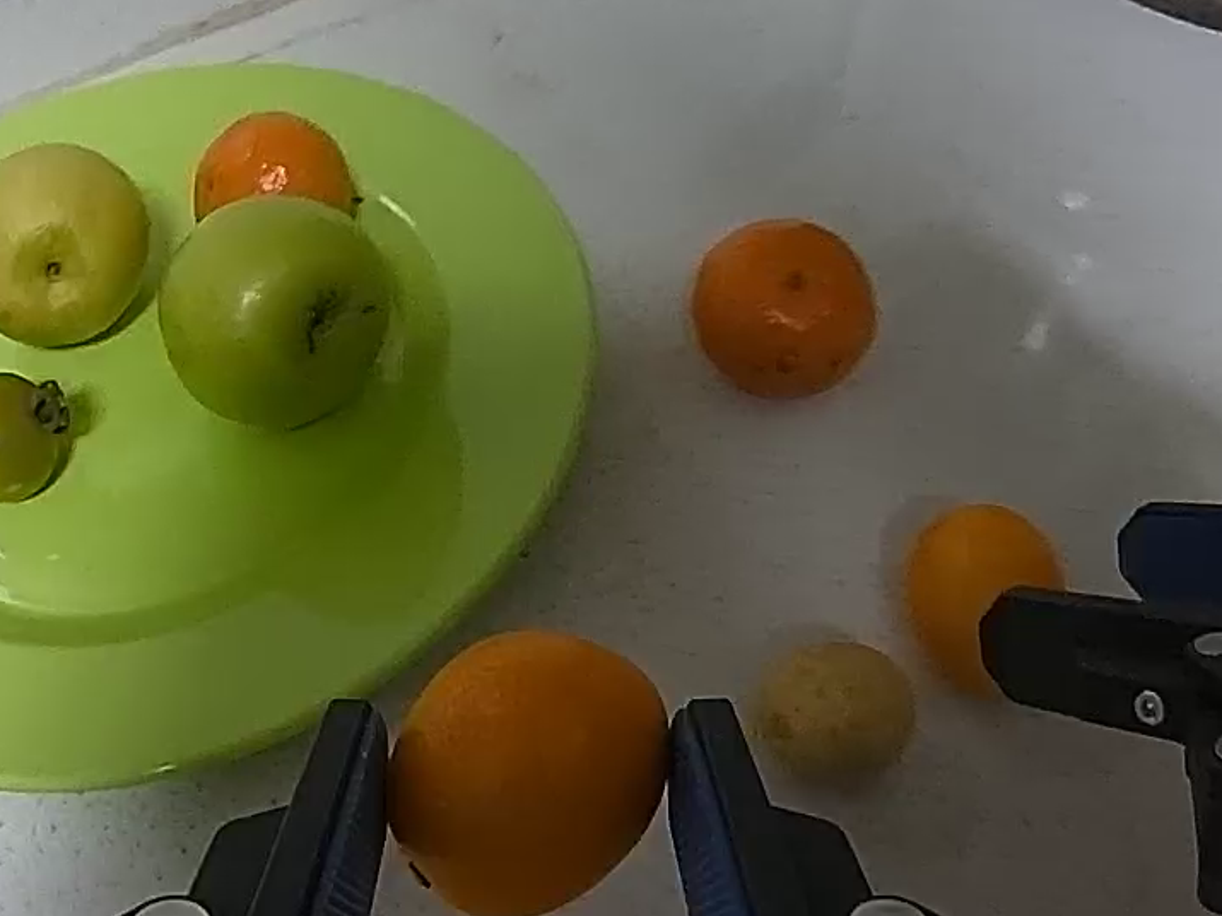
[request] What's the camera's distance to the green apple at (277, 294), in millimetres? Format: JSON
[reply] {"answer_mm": 201}
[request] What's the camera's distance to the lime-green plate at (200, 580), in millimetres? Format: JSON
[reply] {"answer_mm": 208}
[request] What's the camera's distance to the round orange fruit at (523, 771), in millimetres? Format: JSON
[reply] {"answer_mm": 110}
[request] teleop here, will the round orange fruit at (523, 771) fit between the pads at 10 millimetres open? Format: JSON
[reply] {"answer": false}
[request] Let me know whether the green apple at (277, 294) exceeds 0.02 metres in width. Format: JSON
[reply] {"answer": true}
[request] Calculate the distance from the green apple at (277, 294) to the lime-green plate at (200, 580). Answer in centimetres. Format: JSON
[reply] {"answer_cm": 6.0}
